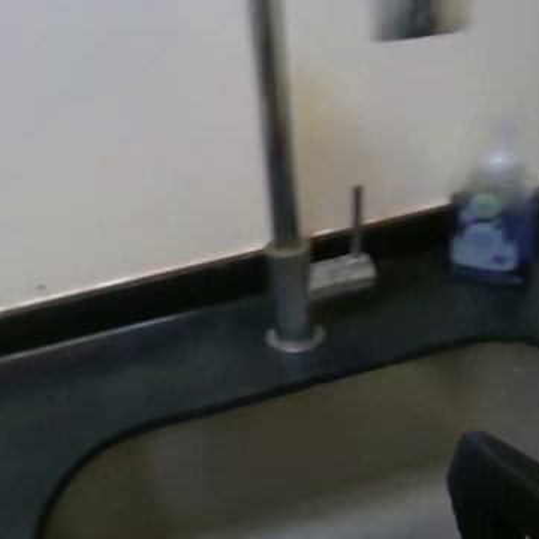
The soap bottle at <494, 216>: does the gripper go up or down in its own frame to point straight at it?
down
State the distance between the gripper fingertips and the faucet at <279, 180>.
roughly 30.2 cm
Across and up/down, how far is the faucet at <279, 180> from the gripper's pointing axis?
right 4.6 cm, then down 3.8 cm
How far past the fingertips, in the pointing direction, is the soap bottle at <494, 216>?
roughly 35.5 cm
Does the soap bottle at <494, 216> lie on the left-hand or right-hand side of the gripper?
right
